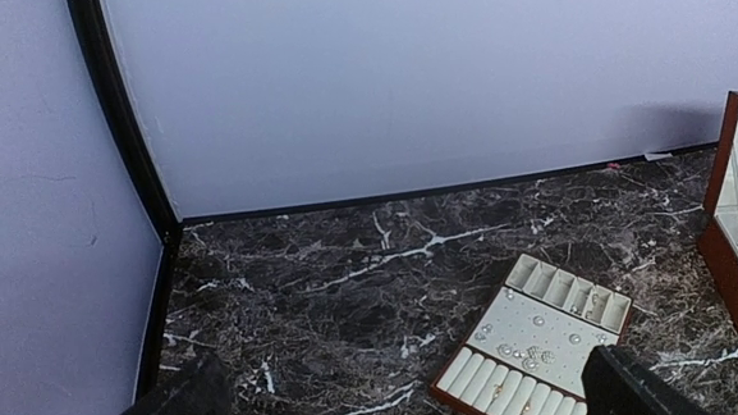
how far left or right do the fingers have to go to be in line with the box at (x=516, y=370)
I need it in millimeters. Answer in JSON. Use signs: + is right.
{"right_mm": 113}

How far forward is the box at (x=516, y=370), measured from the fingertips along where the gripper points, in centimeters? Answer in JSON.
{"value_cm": 20.3}

